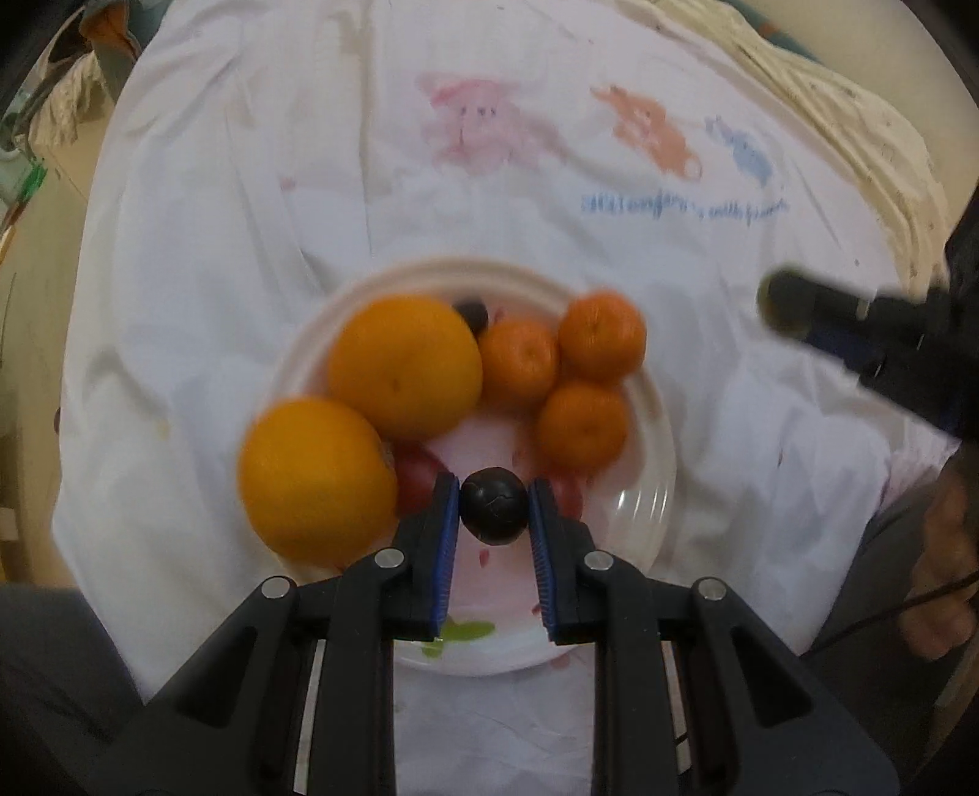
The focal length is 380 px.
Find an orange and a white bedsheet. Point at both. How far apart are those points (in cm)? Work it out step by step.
Orange: pixel (402, 363), depth ≈ 13.4 cm
White bedsheet: pixel (283, 153), depth ≈ 19.1 cm
Offset in the image plane ≈ 18.9 cm
Depth offset = 19.1 - 13.4 = 5.7 cm
Distance = √(offset in the image plane² + depth offset²) = √(18.9² + 5.7²) = 19.7 cm
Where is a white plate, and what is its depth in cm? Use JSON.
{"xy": [627, 504], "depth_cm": 17.8}
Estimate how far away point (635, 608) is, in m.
0.06
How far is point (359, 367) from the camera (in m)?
0.14
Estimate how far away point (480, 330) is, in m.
0.18
